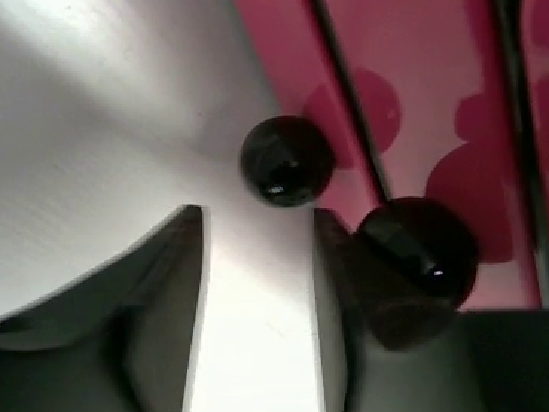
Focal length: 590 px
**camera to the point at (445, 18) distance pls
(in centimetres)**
9.4 cm

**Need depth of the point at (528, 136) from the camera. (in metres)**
0.095 m

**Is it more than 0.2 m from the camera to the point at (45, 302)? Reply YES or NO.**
NO

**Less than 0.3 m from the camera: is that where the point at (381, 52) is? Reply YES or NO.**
YES

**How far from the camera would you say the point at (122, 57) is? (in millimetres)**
181 mm

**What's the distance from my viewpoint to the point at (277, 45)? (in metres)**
0.165 m

